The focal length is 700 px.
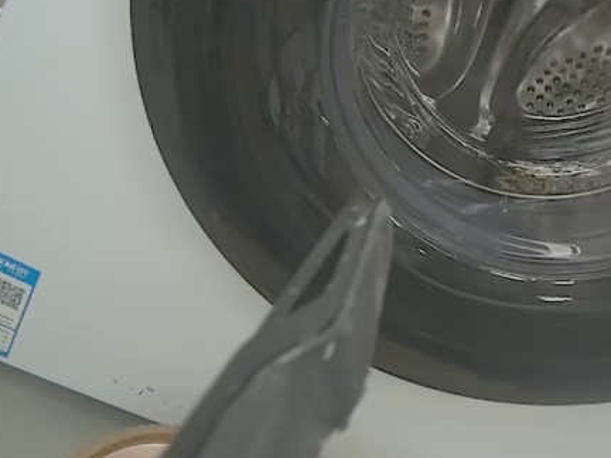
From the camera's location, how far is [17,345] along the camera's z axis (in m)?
0.647

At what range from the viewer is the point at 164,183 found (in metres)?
0.518

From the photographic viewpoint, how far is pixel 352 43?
0.450m

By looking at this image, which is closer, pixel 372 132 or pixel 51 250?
pixel 372 132

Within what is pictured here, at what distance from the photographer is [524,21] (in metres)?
0.429

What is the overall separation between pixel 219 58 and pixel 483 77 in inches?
6.55

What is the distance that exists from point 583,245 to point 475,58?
16.4 cm

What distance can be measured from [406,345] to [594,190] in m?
0.179

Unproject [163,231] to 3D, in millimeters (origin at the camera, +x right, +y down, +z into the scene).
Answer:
(-94, 0, 543)

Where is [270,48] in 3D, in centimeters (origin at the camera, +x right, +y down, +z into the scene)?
(-2.1, -10.7, 43.3)

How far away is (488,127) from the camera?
0.484 metres

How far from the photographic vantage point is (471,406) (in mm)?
582

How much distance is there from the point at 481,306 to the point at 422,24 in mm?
200

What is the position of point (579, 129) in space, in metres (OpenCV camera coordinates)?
(0.189, -0.070, 0.468)

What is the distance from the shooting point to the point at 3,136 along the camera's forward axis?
1.738 feet

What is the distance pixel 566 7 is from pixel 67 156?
344 mm

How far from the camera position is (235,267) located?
508 millimetres

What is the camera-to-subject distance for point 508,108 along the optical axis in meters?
0.473

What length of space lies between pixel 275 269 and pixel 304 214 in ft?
0.148
